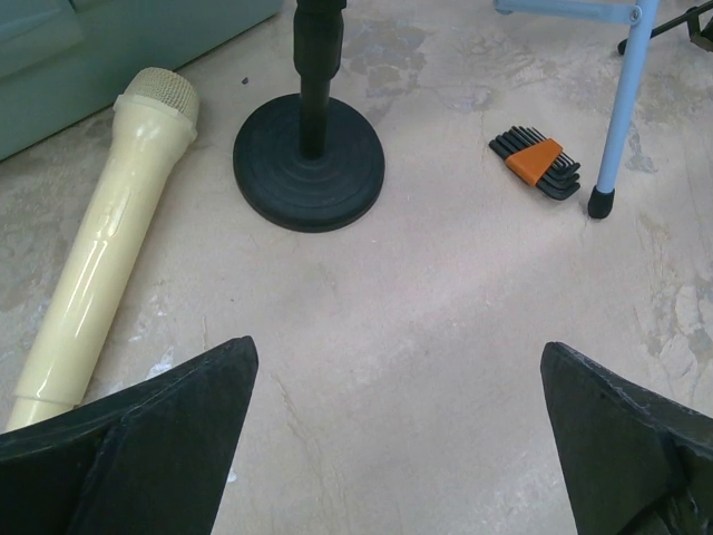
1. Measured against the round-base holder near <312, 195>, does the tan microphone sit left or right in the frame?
left
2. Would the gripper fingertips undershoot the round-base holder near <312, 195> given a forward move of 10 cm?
yes
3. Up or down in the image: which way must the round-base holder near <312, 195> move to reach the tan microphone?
up
